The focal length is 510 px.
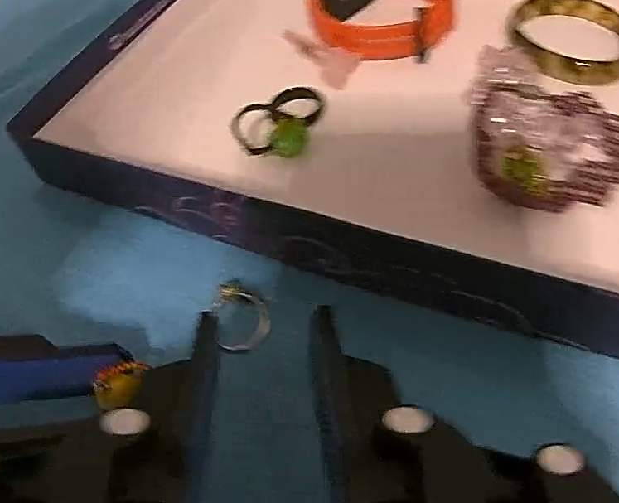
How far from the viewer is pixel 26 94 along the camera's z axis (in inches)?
9.77

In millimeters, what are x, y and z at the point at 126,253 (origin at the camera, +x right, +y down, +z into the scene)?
(-63, 2, 169)

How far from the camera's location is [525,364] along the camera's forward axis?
4.85 inches

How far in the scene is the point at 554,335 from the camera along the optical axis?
0.120 m

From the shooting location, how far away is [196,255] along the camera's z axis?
0.164 meters

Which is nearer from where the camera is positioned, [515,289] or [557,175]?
[515,289]

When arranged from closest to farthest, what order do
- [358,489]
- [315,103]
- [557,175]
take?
[358,489], [557,175], [315,103]

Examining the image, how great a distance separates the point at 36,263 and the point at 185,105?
93 millimetres

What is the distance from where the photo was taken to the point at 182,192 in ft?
0.478

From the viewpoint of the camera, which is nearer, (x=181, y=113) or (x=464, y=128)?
(x=464, y=128)

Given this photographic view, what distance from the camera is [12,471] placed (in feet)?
0.228

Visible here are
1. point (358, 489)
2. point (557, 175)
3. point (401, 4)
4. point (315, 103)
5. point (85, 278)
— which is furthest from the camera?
point (401, 4)

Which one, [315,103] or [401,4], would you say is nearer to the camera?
[315,103]

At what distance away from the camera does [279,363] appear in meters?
0.137

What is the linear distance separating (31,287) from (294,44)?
0.512ft

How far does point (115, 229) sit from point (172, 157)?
37 mm

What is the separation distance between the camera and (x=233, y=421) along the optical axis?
12.9 cm

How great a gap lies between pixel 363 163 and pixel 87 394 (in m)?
0.115

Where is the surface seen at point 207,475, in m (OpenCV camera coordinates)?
(-0.025, 0.059, 0.121)

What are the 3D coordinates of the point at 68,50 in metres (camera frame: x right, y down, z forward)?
(-0.145, -0.120, 0.265)

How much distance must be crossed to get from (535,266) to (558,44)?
114 mm

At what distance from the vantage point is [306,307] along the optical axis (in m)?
0.146

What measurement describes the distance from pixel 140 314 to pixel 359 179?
0.084 m
